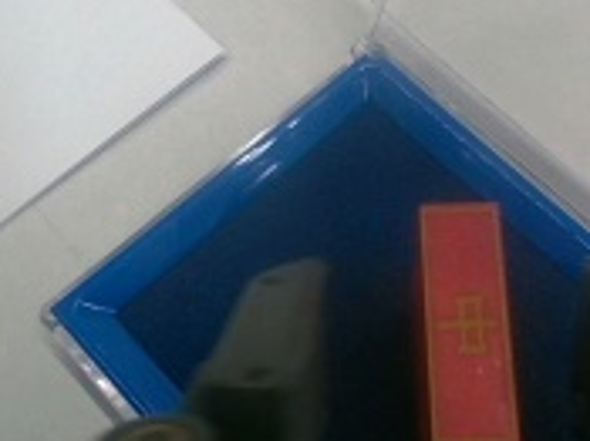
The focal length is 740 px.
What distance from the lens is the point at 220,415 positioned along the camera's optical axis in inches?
2.78

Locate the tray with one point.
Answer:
[230, 210]

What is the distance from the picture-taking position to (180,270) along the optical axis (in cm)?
14.0

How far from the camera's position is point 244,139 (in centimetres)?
16.9

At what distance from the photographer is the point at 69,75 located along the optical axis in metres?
0.181

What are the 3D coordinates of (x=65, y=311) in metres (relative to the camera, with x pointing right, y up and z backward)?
(-0.041, -0.017, -0.138)

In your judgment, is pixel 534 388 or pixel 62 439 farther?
pixel 62 439

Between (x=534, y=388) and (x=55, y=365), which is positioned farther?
(x=55, y=365)

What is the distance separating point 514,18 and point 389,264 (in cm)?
7.7

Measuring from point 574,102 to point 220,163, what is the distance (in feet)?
0.266

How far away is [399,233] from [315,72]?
0.054m

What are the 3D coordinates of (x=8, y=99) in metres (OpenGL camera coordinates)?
(-0.065, 0.027, -0.180)

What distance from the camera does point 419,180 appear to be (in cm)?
14.3

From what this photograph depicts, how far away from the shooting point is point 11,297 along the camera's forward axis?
0.159 metres

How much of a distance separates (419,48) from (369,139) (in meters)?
0.039

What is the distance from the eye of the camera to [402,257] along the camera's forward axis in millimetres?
136

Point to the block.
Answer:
(470, 334)

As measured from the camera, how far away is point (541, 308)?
0.425ft
